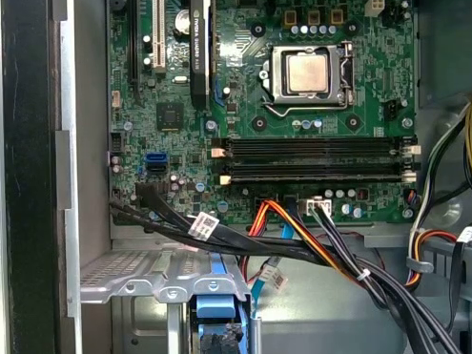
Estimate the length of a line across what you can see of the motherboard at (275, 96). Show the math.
Real size: about 24.3 cm
Edge pixels: (110, 96), (414, 96)
Size in pixels = 414 - 110 = 304 px
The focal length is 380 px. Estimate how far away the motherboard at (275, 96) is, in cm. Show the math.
Distance from the camera = focal length * real size / size in pixels = 380 * 24.3 / 304 = 30.4 cm
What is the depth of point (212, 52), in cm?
23.5
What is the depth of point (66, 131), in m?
0.152
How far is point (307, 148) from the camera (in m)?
0.294
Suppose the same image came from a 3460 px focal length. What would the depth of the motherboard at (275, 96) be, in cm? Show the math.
Distance from the camera = focal length * real size / size in pixels = 3460 * 24.3 / 304 = 276.6 cm
